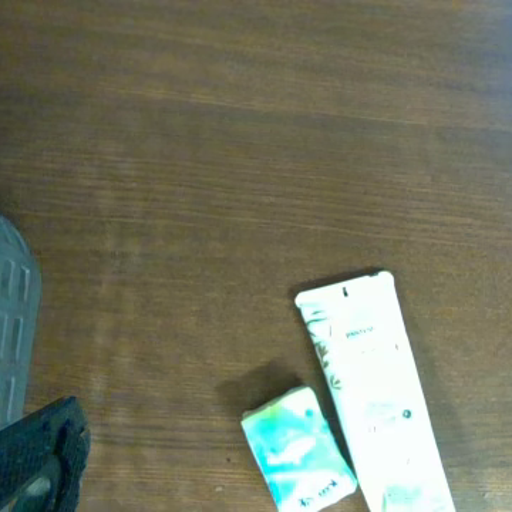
Operator: Would someone who claims the white tube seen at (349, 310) lies right of the image centre be mistaken?
Robot: No
Operator: Treated as a south-up map, would the small teal packet seen at (305, 468) lie to the north of the white tube?
Robot: Yes
Operator: Going by the picture, should the white tube be shifted right or left to make it less off-centre?
Robot: Left
